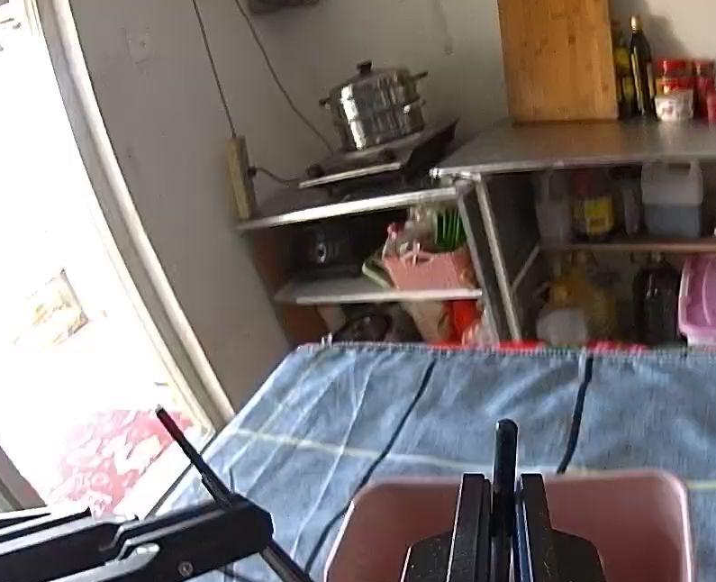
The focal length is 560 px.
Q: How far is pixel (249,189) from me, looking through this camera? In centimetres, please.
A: It's about 158.3 cm away.
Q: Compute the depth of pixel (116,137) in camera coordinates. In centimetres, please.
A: Somewhere near 129.3 cm.
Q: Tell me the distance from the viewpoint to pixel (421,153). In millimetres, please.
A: That's 1379 mm.
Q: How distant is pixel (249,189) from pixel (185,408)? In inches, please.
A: Roughly 27.6 in in a straight line.
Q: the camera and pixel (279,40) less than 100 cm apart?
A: No.
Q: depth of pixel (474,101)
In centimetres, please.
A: 155.2 cm, roughly.
